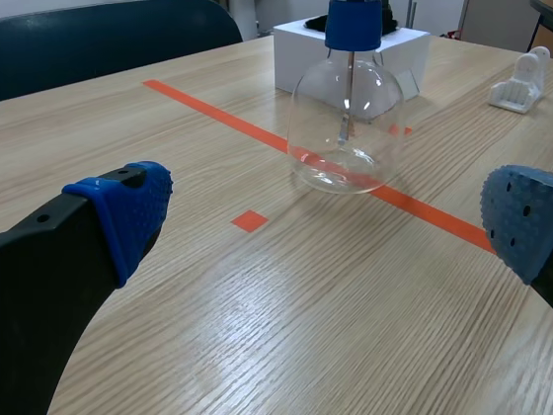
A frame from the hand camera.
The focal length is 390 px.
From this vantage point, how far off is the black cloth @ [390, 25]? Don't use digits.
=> forty-five centimetres
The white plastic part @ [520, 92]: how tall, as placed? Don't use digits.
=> six centimetres
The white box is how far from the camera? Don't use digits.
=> forty-three centimetres
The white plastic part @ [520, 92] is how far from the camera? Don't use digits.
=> forty-five centimetres
